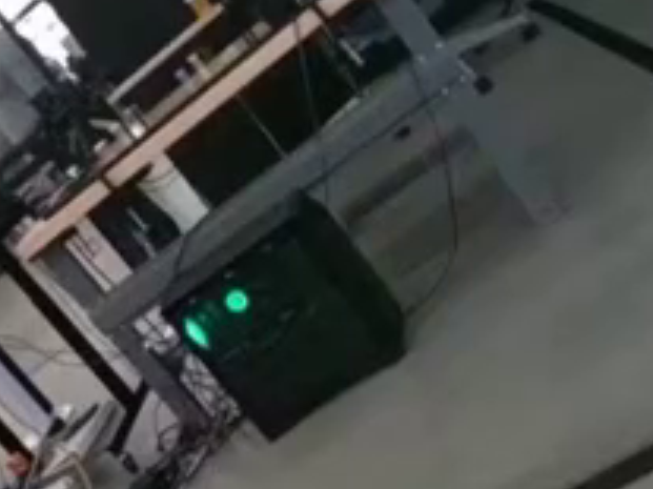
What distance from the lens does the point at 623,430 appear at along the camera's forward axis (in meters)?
1.929

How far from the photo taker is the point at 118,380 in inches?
135.74

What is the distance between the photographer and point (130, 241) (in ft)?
10.503

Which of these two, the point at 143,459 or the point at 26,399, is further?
the point at 26,399

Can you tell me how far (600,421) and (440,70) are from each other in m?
1.156

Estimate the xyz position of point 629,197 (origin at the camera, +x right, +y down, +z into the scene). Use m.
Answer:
(0.703, -0.103, 2.710)

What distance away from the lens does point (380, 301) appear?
284.0 centimetres

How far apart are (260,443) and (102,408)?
941 mm

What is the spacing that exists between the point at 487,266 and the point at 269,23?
0.867 metres

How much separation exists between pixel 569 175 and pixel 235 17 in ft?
3.318

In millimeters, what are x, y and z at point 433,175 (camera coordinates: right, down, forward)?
(340, -227, 3716)

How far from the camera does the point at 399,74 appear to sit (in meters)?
2.950

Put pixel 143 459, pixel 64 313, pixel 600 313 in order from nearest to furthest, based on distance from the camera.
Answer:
1. pixel 600 313
2. pixel 143 459
3. pixel 64 313

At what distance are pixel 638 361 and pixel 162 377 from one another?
1.451 metres

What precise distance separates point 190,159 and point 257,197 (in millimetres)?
307

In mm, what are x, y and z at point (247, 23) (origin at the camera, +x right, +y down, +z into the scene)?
(-230, -600, 2925)

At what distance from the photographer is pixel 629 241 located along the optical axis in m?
2.520

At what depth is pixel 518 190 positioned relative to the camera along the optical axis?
295.3cm

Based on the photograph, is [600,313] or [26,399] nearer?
[600,313]

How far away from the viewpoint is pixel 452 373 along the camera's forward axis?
97.94 inches

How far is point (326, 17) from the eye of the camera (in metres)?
2.720

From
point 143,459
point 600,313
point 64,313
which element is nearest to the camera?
point 600,313
